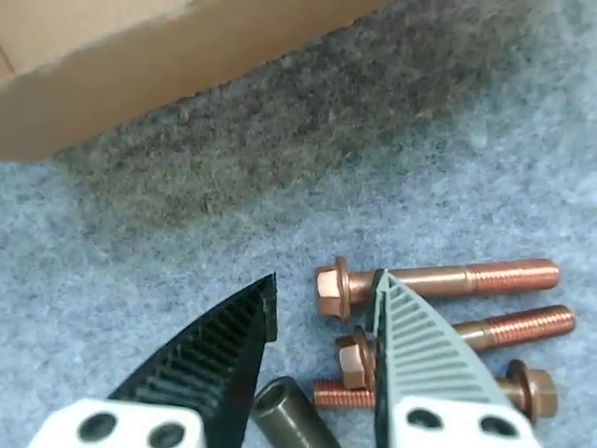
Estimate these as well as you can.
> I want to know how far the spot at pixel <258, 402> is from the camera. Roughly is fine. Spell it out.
one hundred thirty-five millimetres
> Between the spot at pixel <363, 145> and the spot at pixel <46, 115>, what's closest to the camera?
the spot at pixel <46, 115>
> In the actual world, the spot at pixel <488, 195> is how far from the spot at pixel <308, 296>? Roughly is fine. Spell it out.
sixty-four millimetres
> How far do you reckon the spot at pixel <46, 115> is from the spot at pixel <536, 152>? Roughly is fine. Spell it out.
one hundred twenty-eight millimetres
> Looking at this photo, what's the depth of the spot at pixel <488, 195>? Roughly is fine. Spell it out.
one hundred twenty-eight millimetres
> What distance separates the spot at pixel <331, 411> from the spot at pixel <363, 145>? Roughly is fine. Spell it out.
eighty-nine millimetres
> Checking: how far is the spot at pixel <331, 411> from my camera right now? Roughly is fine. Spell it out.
one hundred forty-three millimetres
